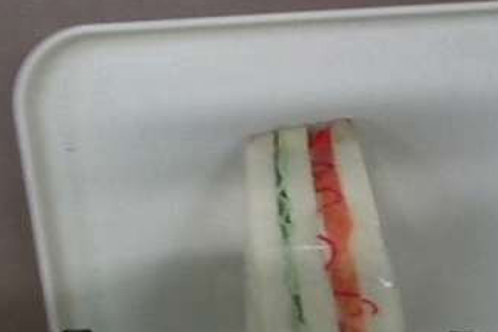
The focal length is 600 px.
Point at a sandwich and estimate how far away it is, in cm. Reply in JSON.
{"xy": [324, 311], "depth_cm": 20.5}
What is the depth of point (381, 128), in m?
0.273
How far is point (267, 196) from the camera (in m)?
0.240
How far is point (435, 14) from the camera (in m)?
0.266
